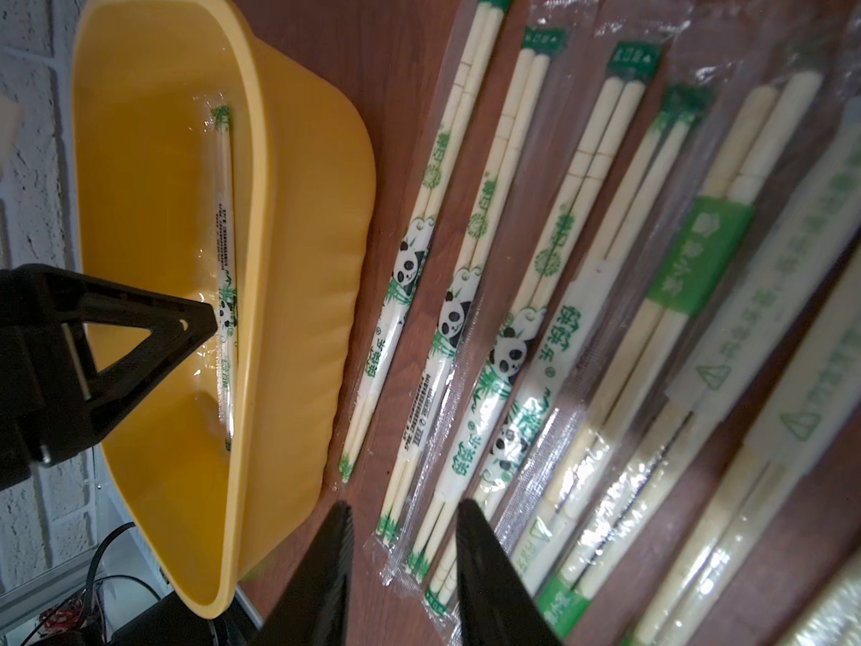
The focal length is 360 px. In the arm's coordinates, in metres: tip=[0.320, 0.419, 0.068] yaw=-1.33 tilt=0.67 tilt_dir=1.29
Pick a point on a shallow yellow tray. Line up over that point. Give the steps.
Shallow yellow tray: pixel (214, 505)
Where the gripper would land: (490, 448)
Error right in the picture: about -0.166 m
Error up in the picture: about -0.072 m
Picture right, in the arm's axes = (cos(yaw), sin(yaw)) = (cos(-1.33), sin(-1.33)) = (0.238, -0.971)
Picture up, in the arm's axes = (-sin(yaw), cos(yaw)) = (0.971, 0.238)
Move = error right * picture right + error up * picture up = -0.166 * (0.238, -0.971) + (-0.072) * (0.971, 0.238) = (-0.109, 0.144) m
New position = tip + move = (0.320, 0.419) + (-0.109, 0.144) = (0.211, 0.563) m
Distance to move = sqrt((-0.109)^2 + 0.144^2) = 0.181 m
Lined up already (within 0.02 m)? 0.181 >= 0.02, so no
